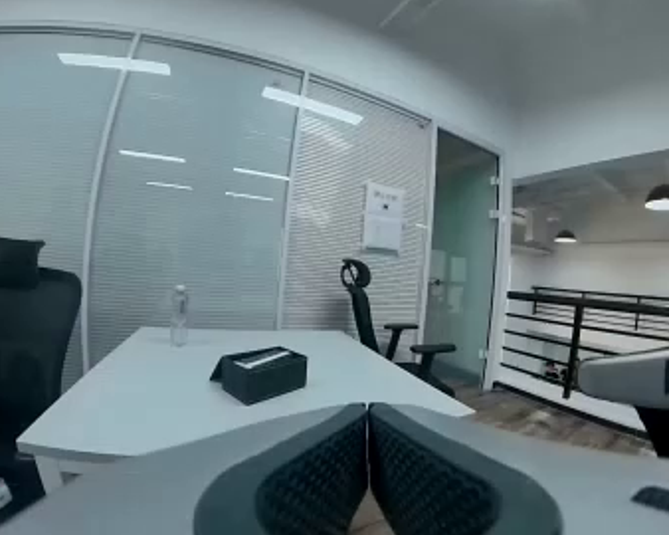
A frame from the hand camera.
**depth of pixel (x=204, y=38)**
Approximately 1.549 m.

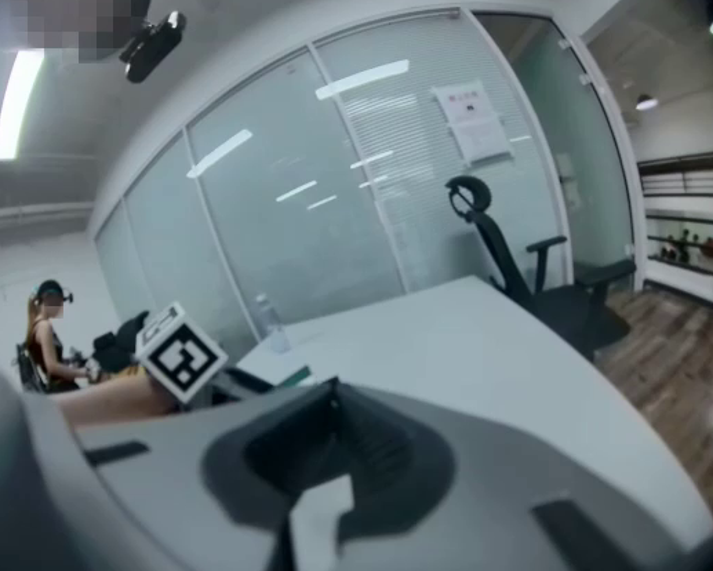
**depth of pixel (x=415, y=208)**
Approximately 1.084 m.

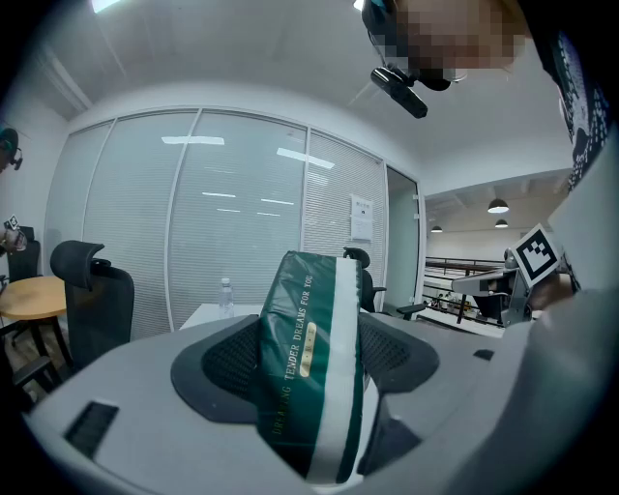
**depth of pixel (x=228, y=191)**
Approximately 1.052 m.

